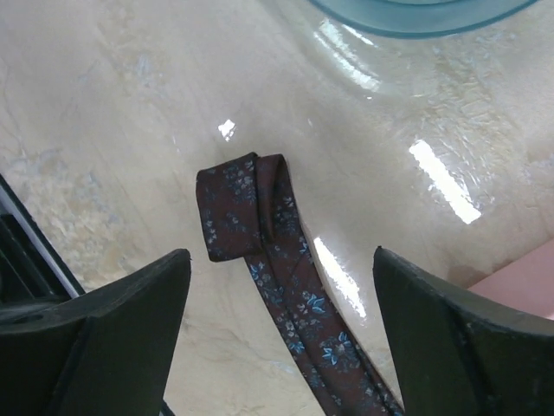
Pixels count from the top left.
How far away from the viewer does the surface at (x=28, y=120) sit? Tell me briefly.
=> Depth: 295 millimetres.
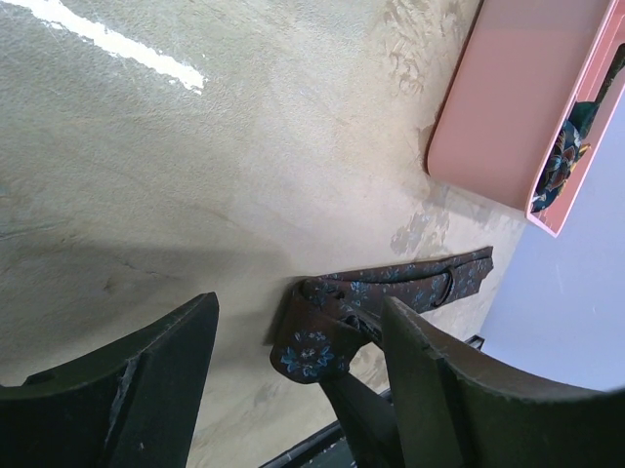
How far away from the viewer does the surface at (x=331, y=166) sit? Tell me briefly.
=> Depth: 213 millimetres.
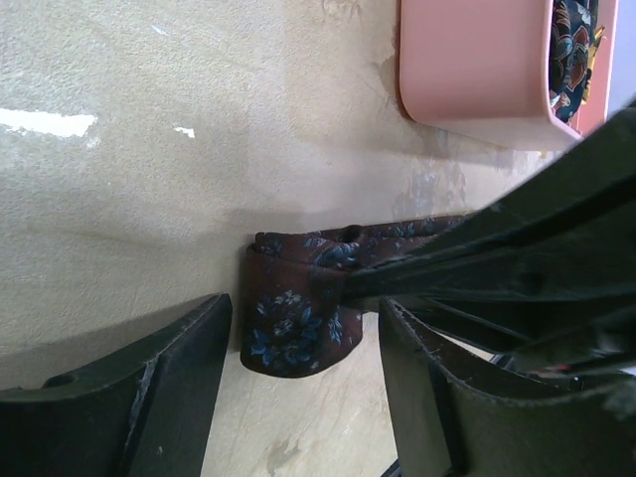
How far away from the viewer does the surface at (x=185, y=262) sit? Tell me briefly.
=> Depth: 138 millimetres.
